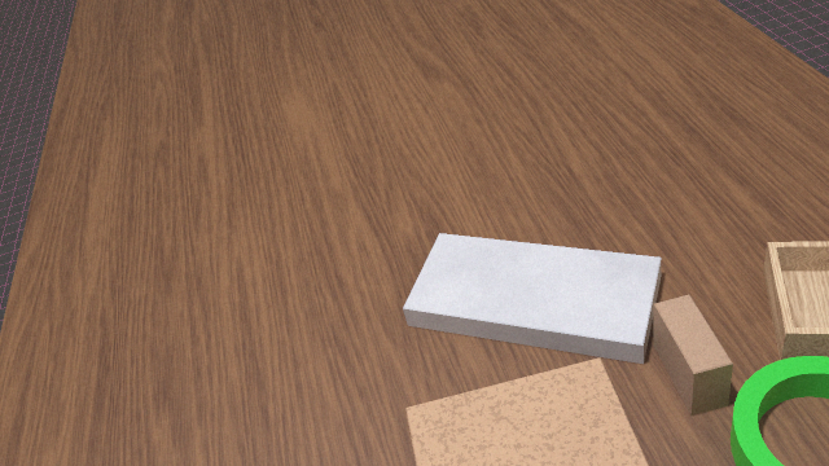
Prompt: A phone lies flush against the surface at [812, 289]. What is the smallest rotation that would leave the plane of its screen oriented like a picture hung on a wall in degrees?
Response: Roughly 90 degrees.

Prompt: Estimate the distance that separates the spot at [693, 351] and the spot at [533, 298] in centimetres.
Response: Roughly 12 cm.

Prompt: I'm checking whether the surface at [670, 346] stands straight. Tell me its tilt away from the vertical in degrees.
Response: Roughly 1 degree.

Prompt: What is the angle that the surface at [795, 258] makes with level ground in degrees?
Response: Roughly 90 degrees.

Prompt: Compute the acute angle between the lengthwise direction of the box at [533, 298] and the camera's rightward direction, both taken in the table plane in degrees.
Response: Roughly 21 degrees.

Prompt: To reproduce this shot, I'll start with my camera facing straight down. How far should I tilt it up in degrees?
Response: Roughly 49 degrees.

